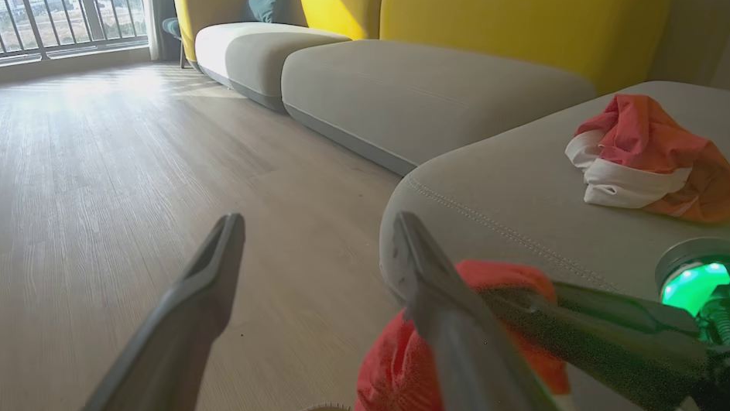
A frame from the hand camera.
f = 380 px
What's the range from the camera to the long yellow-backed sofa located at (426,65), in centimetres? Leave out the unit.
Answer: 123.3
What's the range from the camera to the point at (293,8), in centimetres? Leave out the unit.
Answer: 218.4
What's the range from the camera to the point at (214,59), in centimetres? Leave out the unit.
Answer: 206.4
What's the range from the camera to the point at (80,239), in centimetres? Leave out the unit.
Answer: 96.6
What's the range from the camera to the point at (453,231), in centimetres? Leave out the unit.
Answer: 57.2
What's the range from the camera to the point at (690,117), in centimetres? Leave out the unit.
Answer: 79.8
